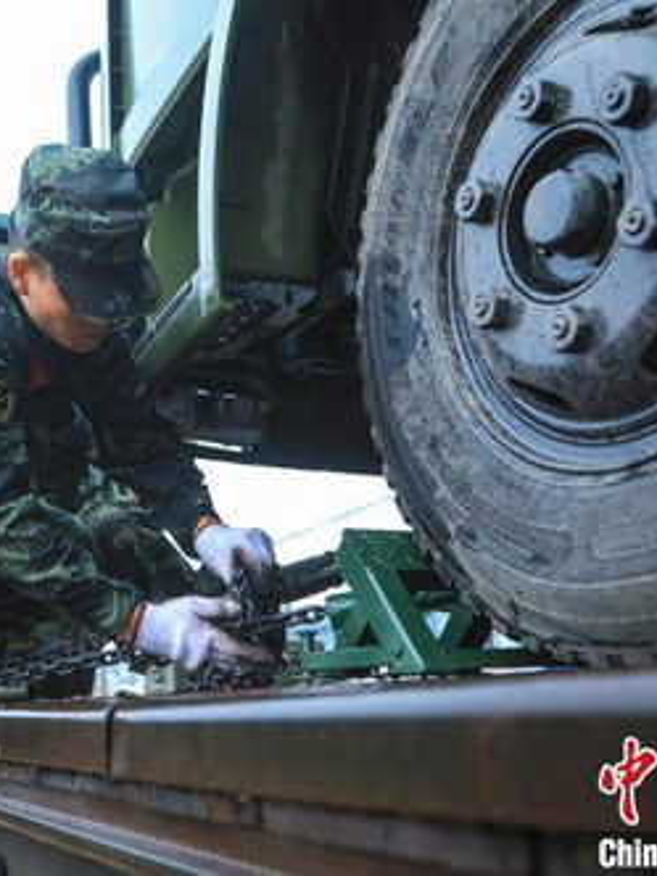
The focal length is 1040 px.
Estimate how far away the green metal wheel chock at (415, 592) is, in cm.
148.9
